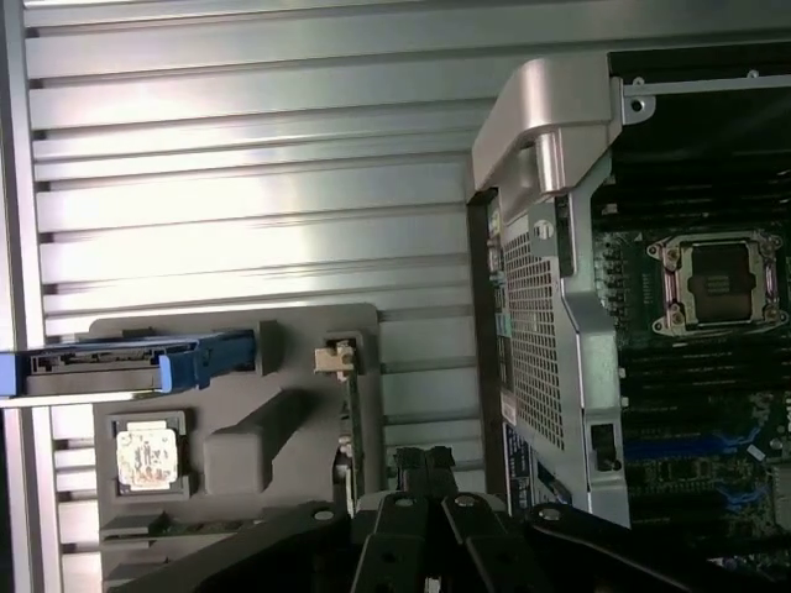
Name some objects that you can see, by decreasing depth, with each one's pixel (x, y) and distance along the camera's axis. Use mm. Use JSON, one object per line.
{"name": "dark gray tray", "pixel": [303, 470], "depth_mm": 360}
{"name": "open computer tower", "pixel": [630, 231], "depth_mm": 356}
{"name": "silver CPU processor", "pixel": [146, 452], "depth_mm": 346}

